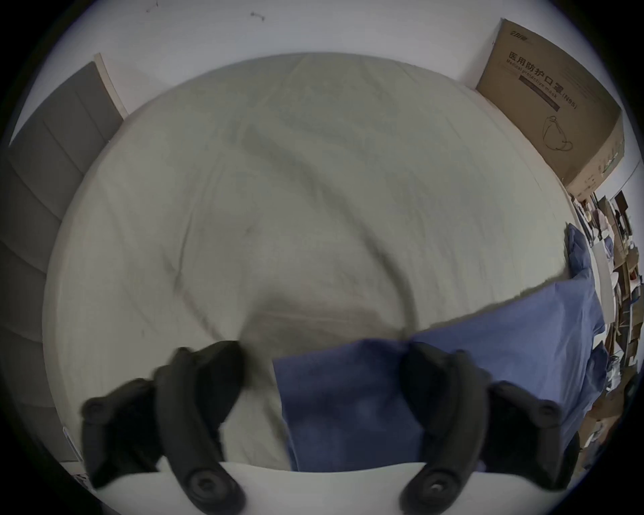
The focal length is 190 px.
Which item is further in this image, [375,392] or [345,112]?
[345,112]

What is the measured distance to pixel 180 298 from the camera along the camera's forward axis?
3.97 inches

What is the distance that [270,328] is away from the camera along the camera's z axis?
97mm

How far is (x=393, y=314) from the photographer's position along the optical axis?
0.101 metres

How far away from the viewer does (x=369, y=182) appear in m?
0.135

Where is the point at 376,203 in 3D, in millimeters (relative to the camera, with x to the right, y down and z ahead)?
(38, -39, 128)

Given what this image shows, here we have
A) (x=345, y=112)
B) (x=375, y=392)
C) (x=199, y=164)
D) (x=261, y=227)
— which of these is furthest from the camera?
(x=345, y=112)

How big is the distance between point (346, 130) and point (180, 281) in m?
0.193

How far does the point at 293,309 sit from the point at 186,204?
0.122 m

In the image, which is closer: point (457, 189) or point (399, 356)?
point (399, 356)

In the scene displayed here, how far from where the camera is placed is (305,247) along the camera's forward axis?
114mm

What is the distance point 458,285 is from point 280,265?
0.117 metres

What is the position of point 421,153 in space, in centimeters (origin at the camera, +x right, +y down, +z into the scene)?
(9.8, -10.4, 15.3)

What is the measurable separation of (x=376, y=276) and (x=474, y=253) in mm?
86

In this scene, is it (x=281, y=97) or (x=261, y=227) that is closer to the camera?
(x=261, y=227)

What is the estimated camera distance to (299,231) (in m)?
0.118

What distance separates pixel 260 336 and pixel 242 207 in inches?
3.44

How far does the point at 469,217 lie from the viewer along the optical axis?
0.128m

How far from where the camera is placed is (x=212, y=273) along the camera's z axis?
0.107 m

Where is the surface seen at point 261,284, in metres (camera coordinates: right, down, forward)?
(-0.035, 0.015, 0.106)

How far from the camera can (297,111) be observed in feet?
0.573

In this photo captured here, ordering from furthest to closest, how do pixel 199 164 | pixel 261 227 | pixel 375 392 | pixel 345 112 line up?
pixel 345 112
pixel 199 164
pixel 261 227
pixel 375 392

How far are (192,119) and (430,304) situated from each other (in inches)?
13.89
